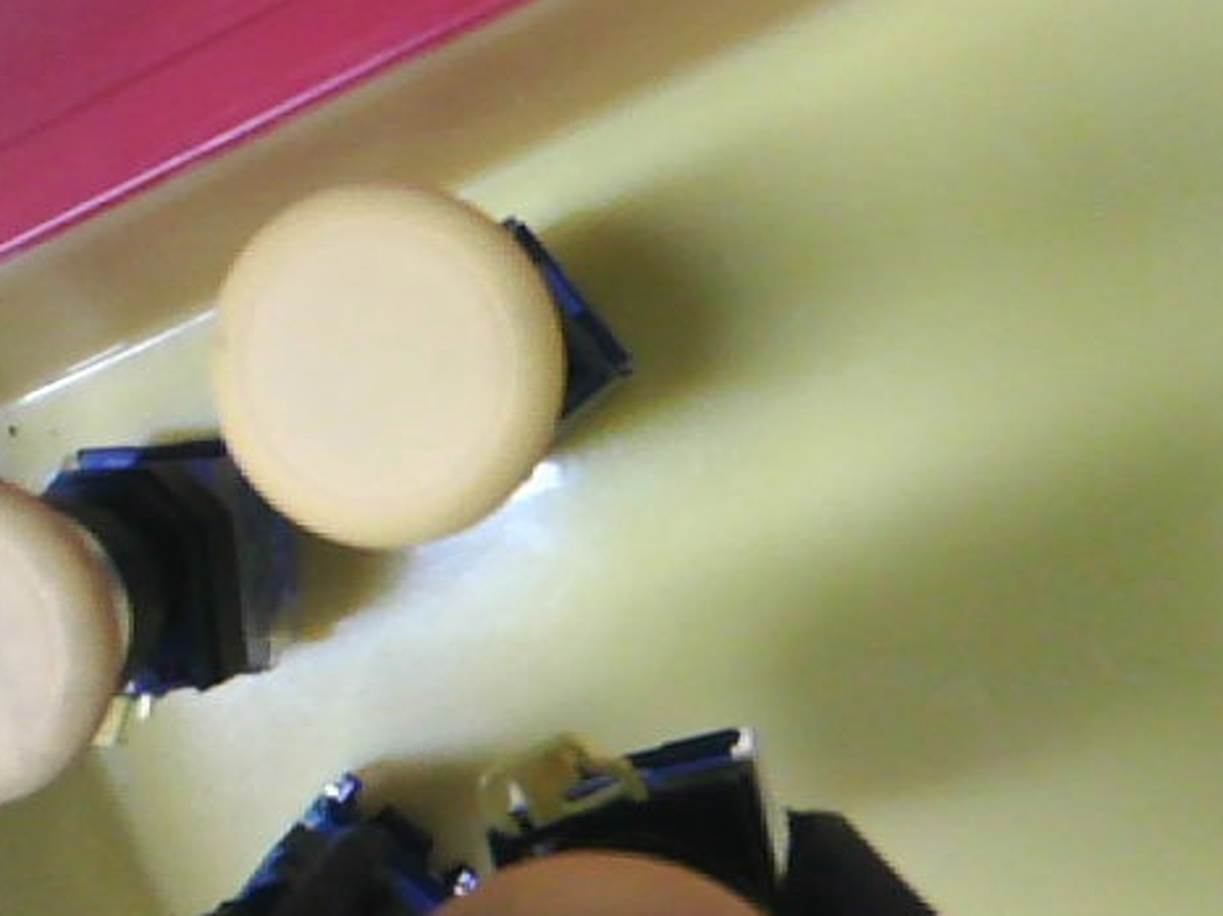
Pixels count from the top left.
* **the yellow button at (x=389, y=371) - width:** 4 cm
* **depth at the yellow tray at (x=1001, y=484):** 21 cm
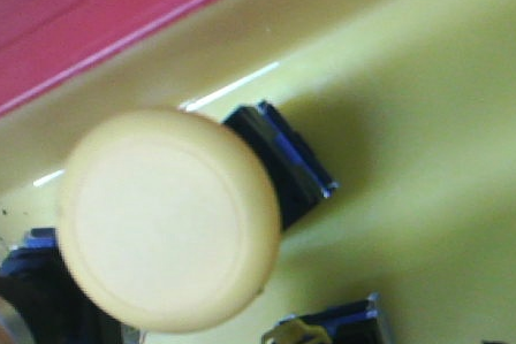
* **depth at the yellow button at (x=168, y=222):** 9 cm
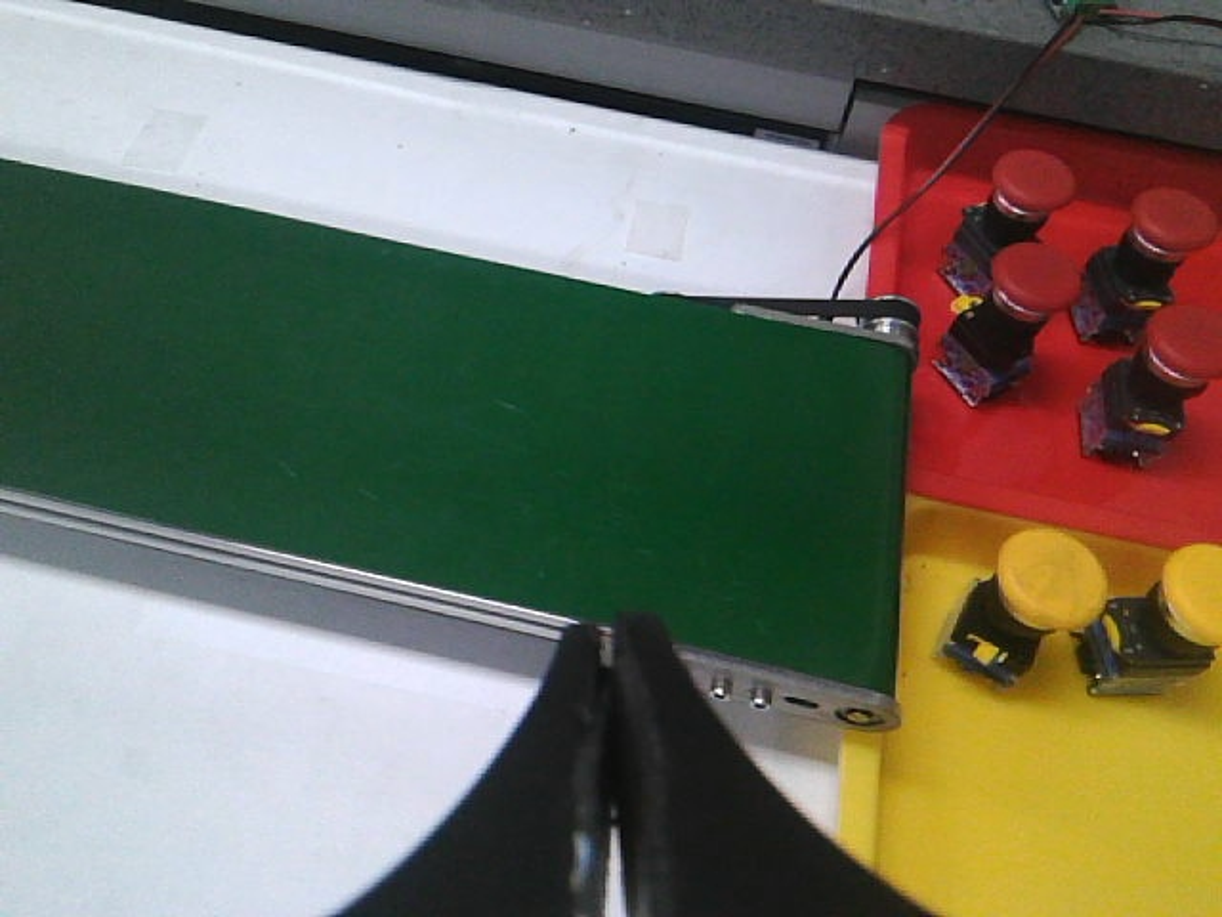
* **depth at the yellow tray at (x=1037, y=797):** 36 cm
